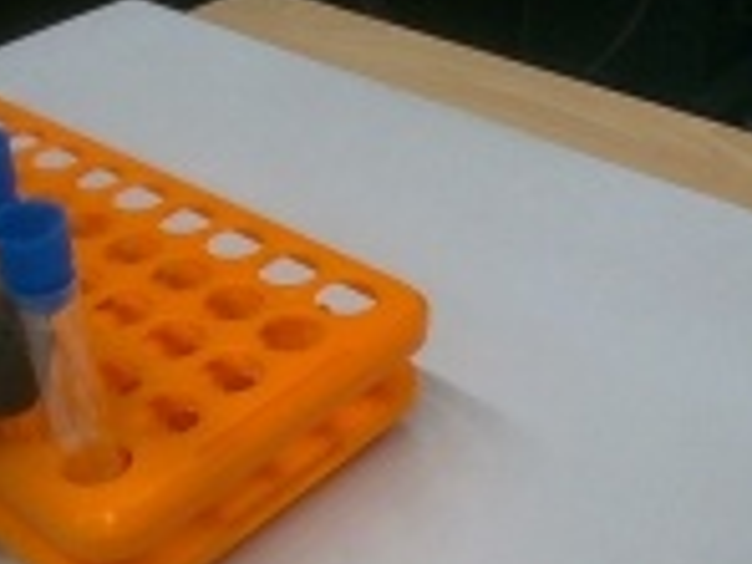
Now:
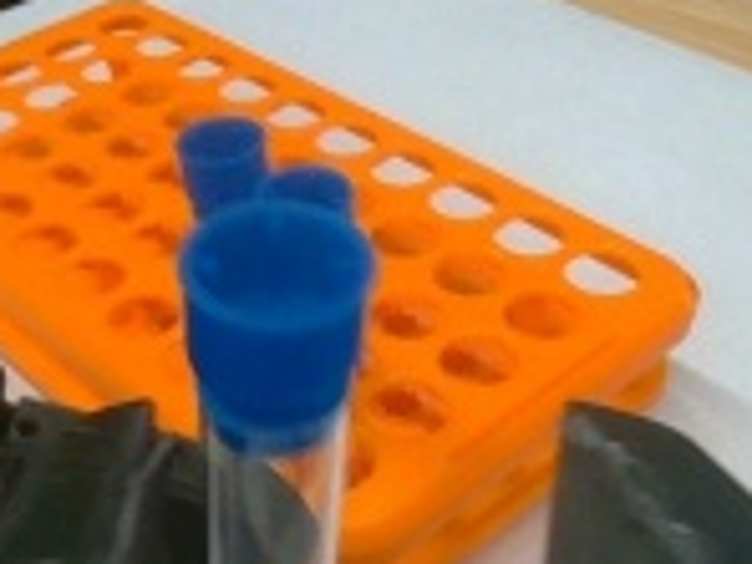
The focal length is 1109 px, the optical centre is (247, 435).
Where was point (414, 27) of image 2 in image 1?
[233, 105]
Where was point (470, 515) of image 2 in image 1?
[234, 508]
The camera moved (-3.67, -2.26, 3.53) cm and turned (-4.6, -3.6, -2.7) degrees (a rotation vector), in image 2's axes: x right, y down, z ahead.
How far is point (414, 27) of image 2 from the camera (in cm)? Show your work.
Match in image 1: (233, 105)
Lens distortion: small
Without the rotation = (233, 105) rotated by (4.6, 3.6, 2.7) degrees = (321, 6)
Disparity in x = 321 − 414 = -93 px
Pixels from centre = 321 − 247 = 74 px
Depth = (focal length × move right − pixels from centre × move ahead) / disparity = (1109 × (-3.67) − 74 × 3.53) / (-93) = (-4070.03 − 261.22) / (-93) = -4331.25 / (-93) = 46.6 cm
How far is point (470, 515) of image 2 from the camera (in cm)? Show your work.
Match in image 1: (234, 508)
Lens distortion: small
Without the rotation = (234, 508) rotated by (4.6, 3.6, 2.7) degrees = (302, 420)
Disparity in x = 302 − 470 = -168 px
Pixels from centre = 302 − 247 = 55 px
Depth = (focal length × move right − pixels from centre × move ahead) / disparity = (1109 × (-3.67) − 55 × 3.53) / (-168) = (-4070.03 − 194.15) / (-168) = -4264.18 / (-168) = 25.4 cm
